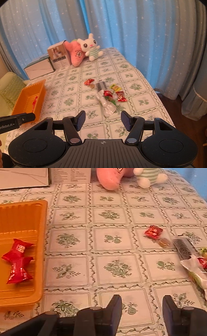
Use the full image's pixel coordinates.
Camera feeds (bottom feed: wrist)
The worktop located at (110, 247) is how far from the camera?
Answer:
The z-distance from the camera to the worktop located at (110, 247) is 44.7 cm.
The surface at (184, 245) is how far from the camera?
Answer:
The z-distance from the camera to the surface at (184, 245) is 43.1 cm.
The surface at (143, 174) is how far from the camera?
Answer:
The z-distance from the camera to the surface at (143, 174) is 62.2 cm.
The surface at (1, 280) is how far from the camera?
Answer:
The z-distance from the camera to the surface at (1, 280) is 36.6 cm.
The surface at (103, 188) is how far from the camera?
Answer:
The z-distance from the camera to the surface at (103, 188) is 64.0 cm.
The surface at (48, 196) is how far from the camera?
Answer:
The z-distance from the camera to the surface at (48, 196) is 58.8 cm.
